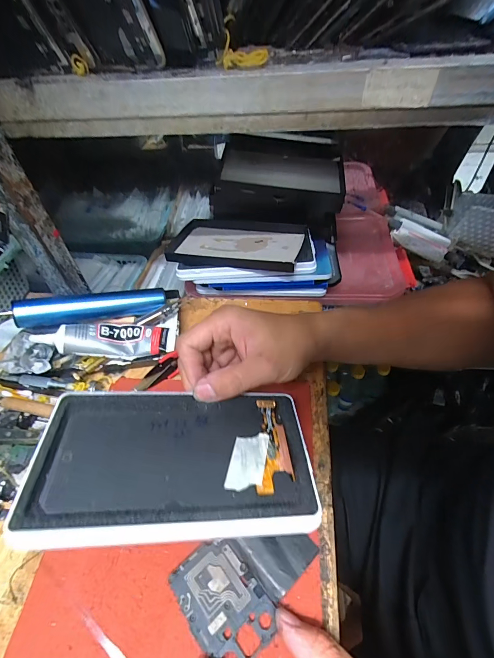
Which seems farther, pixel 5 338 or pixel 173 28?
pixel 5 338

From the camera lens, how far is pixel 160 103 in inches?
10.25

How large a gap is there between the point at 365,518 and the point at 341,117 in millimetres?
438

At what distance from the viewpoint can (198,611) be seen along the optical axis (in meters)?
0.215

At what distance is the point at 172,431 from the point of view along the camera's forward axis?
0.789 ft

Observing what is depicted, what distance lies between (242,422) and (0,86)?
32.9cm

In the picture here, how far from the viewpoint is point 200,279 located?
0.429 meters

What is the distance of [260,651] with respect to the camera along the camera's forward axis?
20.5 cm

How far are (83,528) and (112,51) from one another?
0.341 meters

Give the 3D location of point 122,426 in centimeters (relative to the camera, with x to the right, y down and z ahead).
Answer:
(-9.0, 7.0, 23.8)

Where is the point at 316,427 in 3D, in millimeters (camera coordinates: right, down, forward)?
(64, 90, 302)

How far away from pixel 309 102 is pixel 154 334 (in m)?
0.254

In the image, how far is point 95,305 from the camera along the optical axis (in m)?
0.361

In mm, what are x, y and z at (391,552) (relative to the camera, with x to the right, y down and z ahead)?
(164, 254, 375)

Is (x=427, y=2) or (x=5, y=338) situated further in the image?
(x=5, y=338)

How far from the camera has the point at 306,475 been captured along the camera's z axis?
0.224 metres

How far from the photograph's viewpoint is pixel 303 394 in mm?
325

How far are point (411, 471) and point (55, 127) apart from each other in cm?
52.3

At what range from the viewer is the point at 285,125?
26.9cm

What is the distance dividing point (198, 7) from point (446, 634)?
55.9 cm

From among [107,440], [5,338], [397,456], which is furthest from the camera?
[397,456]

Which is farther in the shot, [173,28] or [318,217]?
[318,217]

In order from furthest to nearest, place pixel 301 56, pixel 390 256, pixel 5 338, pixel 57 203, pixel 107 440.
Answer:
pixel 57 203 → pixel 390 256 → pixel 5 338 → pixel 301 56 → pixel 107 440
